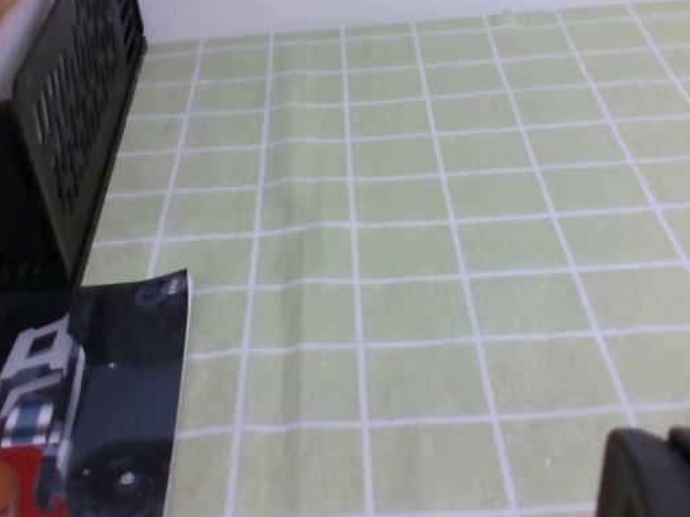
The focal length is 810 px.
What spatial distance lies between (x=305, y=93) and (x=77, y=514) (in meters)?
0.289

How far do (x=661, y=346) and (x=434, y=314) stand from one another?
9.0 cm

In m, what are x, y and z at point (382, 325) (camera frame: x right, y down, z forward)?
(0.016, 0.028, 0.342)

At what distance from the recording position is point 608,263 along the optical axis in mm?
367

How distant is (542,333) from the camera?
337 millimetres

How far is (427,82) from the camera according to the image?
0.492m

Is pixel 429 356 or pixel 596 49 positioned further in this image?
pixel 596 49

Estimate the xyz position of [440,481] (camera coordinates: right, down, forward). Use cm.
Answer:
(3.3, 7.8, 28.6)

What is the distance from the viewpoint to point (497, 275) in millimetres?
364

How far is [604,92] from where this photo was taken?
1.558 ft

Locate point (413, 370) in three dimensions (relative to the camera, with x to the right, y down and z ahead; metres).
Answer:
(0.027, 0.045, 0.324)

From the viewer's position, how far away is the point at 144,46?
0.536 metres

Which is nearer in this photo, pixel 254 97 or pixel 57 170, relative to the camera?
pixel 57 170

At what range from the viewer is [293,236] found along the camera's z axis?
0.388 metres

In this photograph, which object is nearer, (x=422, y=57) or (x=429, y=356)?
(x=429, y=356)

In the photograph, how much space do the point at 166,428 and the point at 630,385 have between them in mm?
177

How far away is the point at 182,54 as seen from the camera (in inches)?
20.93

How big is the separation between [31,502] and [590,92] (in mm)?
364

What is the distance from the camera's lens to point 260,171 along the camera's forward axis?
1.407 ft

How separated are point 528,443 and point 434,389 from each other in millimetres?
40

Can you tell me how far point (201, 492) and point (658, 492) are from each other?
21.6 cm
